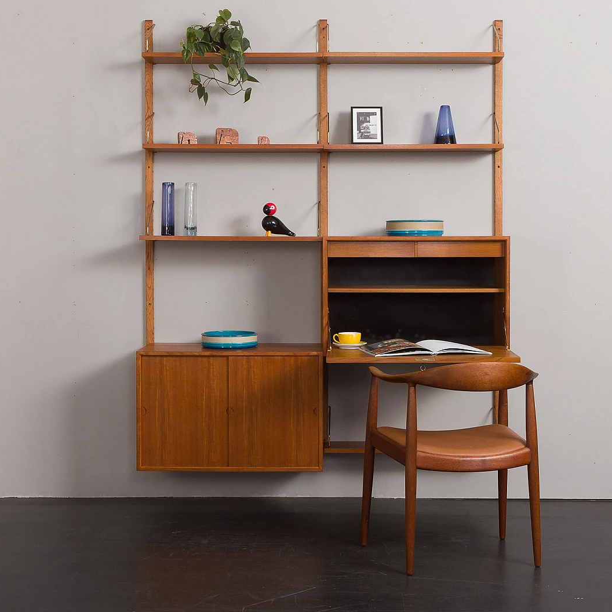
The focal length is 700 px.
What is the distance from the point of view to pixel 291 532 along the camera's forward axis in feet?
10.6

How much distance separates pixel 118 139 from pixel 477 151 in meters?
1.92

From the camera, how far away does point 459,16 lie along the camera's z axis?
11.8 ft

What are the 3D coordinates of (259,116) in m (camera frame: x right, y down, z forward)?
(-0.25, -1.01, 3.68)

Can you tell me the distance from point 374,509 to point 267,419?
0.73m

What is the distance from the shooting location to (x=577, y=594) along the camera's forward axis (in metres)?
2.55

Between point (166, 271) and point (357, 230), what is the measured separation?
106 cm

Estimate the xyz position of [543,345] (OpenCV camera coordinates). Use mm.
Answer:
(1275, 209, 3704)

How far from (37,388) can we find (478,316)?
240 centimetres

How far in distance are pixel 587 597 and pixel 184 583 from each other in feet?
4.88

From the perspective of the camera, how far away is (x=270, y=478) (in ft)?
12.3

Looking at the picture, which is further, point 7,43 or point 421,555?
point 7,43

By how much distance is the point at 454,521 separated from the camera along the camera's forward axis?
336 cm

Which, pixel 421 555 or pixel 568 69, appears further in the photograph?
pixel 568 69

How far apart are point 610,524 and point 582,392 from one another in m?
0.70

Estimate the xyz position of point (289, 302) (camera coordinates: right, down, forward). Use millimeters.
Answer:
(-89, -18, 3756)

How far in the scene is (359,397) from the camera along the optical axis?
147 inches

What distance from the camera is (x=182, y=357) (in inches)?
134

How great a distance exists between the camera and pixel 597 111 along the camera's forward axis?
362cm

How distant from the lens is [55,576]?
9.01ft
